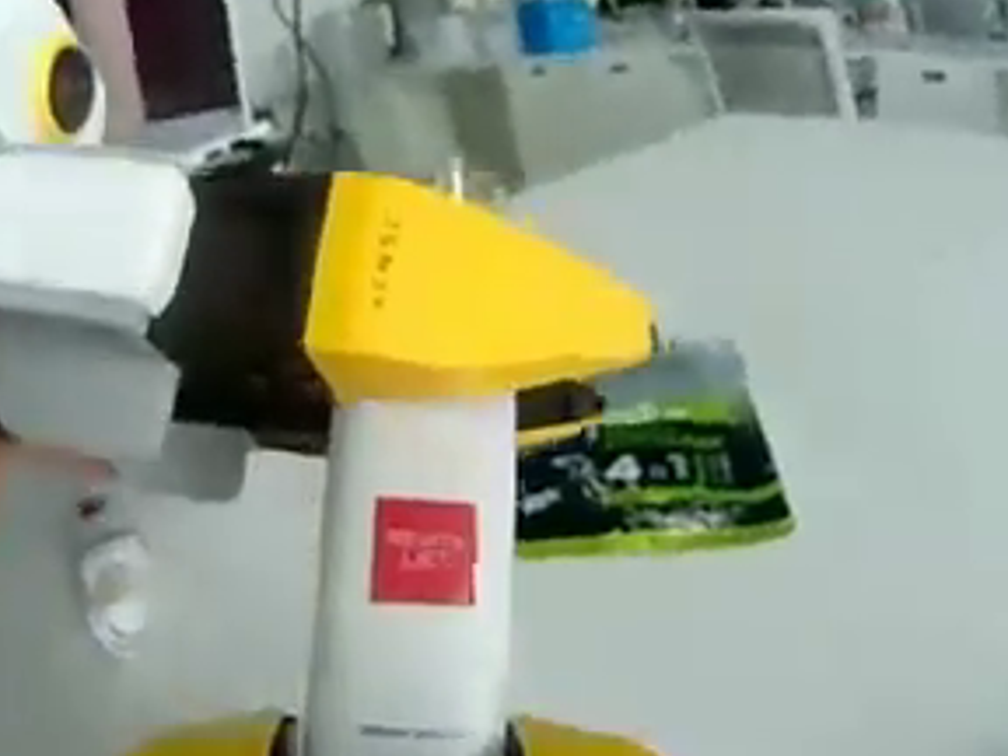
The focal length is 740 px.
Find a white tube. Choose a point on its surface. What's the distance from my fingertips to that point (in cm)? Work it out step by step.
Where the fingertips would meet: at (461, 701), depth ~ 12.8 cm
White tube: at (418, 537), depth ~ 9.8 cm
Ahead = object depth - fingertip depth = 9.8 - 12.8 = -3.0 cm
Right of the fingertips ~ -0.9 cm
Down from the fingertips ~ -3.7 cm
Total distance = sqrt(ahead**2 + right**2 + down**2) = sqrt((-3.0)**2 + (-0.9)**2 + (-3.7)**2) = 4.8 cm
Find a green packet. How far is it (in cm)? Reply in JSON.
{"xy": [673, 474], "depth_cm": 27.9}
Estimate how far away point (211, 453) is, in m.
0.17
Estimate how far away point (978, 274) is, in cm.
37.5
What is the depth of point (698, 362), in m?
0.35
